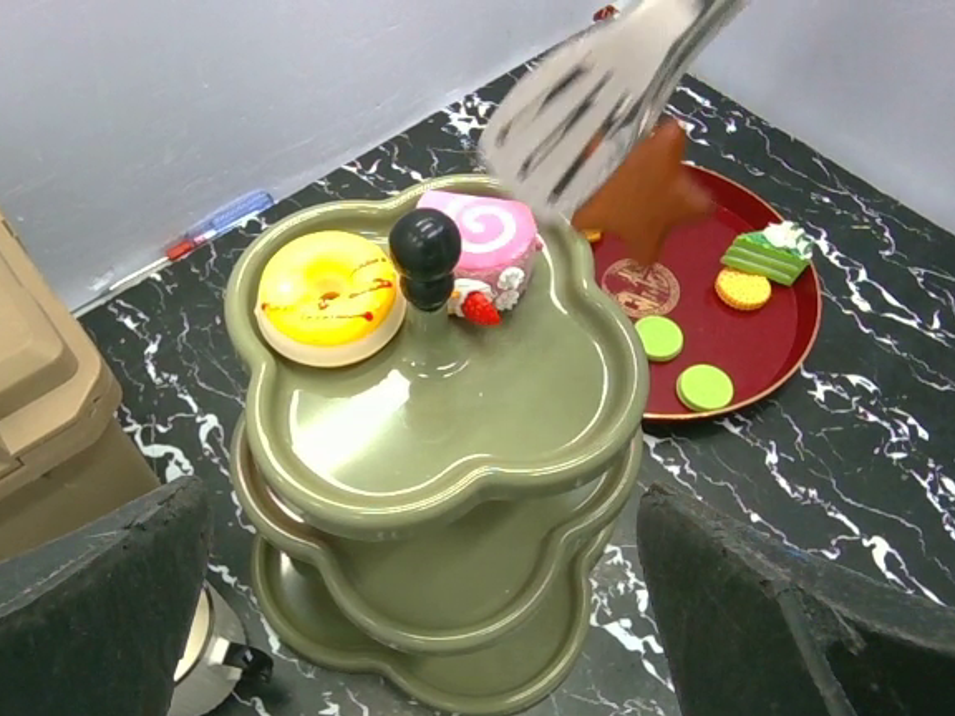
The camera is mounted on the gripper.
Quick one, camera's view: which side of the yellow donut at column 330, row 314 is closer to the gripper, right or left? Format: JSON -> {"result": "right"}
Imagine wiping the image blank with a sideways stroke beginning at the left border. Does the yellow donut vanish ahead of the centre point? Format: JSON -> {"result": "yes"}
